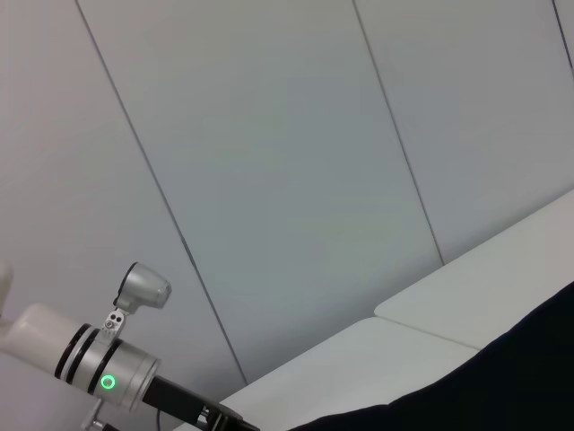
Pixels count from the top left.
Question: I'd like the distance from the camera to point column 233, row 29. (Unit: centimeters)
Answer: It's about 80.5 centimeters away.

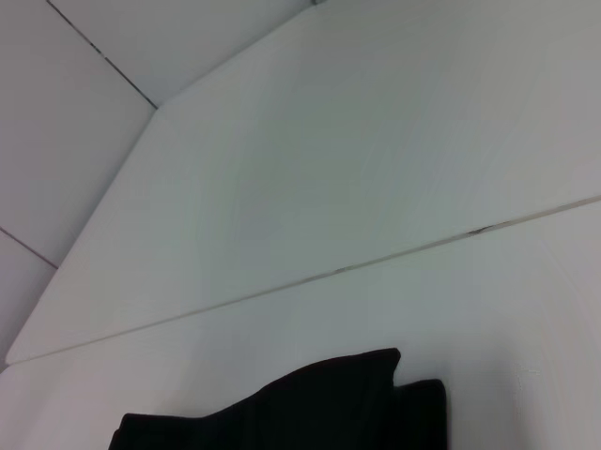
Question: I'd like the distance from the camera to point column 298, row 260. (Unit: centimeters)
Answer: It's about 48.4 centimeters away.

